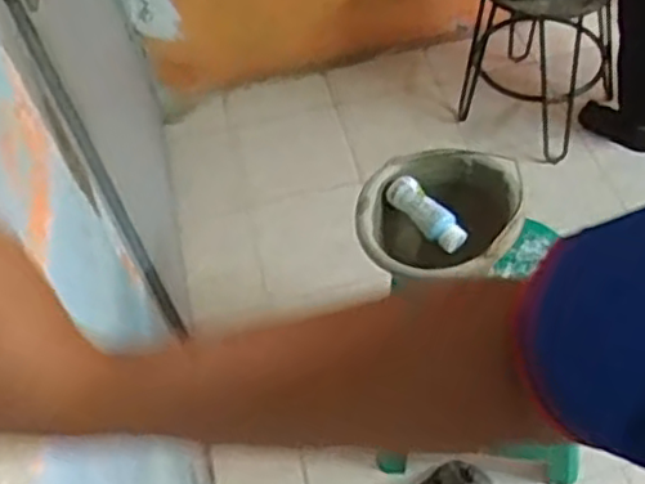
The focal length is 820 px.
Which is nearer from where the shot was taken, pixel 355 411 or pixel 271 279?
pixel 355 411

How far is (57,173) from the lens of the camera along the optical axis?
1.20 m

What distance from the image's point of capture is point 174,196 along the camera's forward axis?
2.46 meters

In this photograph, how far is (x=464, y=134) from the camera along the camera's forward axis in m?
2.26

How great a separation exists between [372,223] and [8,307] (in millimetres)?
907

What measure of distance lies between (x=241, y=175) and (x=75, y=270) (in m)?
0.73

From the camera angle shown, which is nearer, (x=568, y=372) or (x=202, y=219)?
(x=568, y=372)

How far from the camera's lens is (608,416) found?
0.36 m

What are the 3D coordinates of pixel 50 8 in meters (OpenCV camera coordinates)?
(-0.646, -0.565, 2.050)

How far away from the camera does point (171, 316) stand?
164.7cm

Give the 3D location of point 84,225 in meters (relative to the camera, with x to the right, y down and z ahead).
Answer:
(-0.350, -0.025, 1.275)

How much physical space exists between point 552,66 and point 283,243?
38.07 inches

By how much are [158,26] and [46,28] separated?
0.31 m

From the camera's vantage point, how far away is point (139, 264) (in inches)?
61.52

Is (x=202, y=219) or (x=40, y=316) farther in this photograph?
(x=202, y=219)

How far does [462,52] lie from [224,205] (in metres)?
0.98

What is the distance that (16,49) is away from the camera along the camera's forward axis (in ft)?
3.69

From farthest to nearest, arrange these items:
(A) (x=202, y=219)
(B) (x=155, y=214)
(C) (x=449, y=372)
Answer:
(B) (x=155, y=214) → (A) (x=202, y=219) → (C) (x=449, y=372)

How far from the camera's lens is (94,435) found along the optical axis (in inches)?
14.97

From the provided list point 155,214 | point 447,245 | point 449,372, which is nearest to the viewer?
point 449,372

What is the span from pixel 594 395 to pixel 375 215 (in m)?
0.89

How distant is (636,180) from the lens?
1.92 m

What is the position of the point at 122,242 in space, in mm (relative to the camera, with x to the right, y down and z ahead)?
(-339, 0, 1468)
